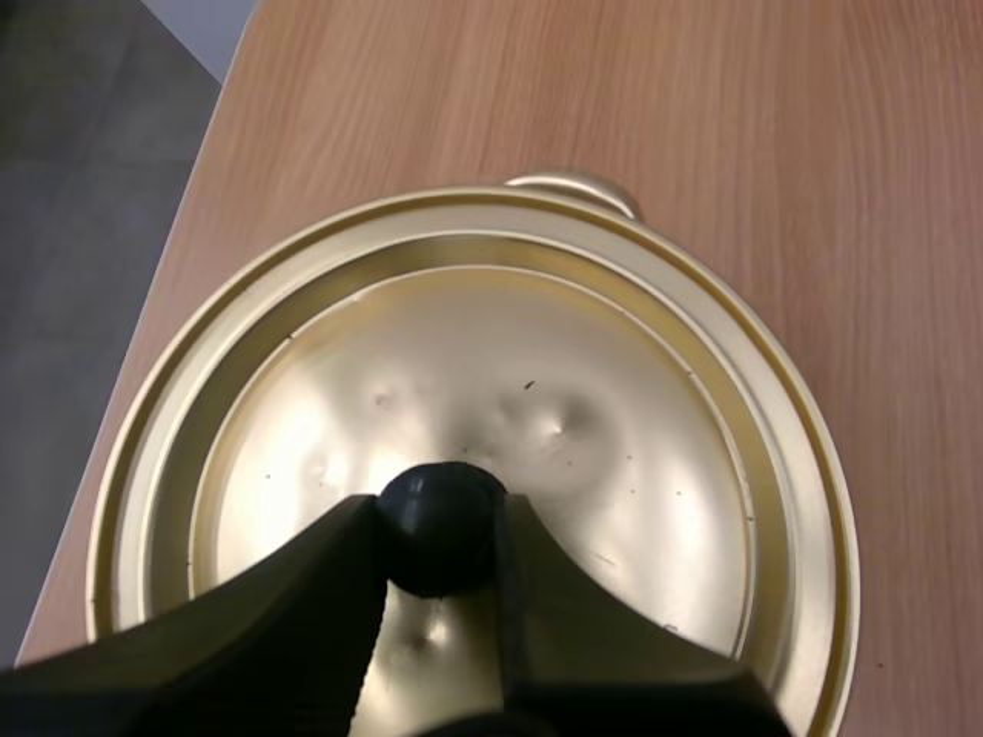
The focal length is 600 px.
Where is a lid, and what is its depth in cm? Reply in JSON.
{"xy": [513, 330], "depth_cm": 15.1}
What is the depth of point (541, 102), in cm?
29.4
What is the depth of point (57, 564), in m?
0.274
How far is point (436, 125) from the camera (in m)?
0.304
